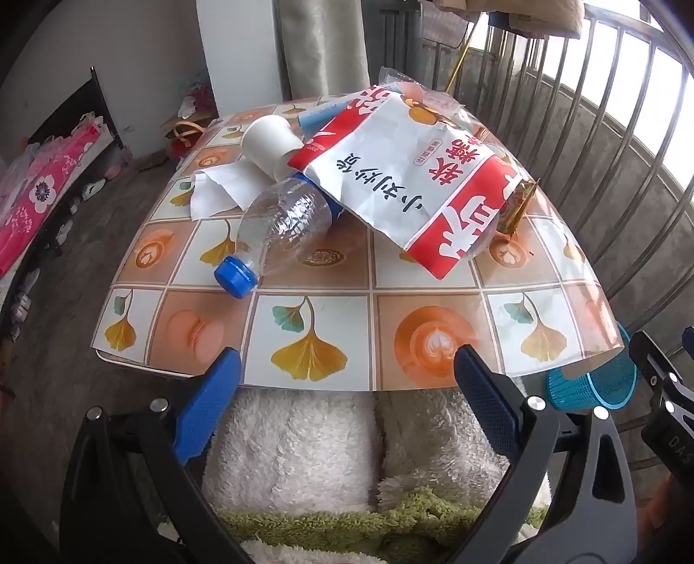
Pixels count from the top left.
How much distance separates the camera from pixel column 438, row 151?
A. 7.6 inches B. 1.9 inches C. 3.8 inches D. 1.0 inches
A.
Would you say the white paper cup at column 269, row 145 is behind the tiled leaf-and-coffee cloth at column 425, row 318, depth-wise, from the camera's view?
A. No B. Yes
B.
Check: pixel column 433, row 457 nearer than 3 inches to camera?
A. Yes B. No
B.
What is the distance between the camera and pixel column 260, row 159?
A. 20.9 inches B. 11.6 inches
B.
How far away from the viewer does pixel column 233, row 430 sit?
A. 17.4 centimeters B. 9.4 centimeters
A.
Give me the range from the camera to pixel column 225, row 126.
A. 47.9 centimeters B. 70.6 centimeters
A.
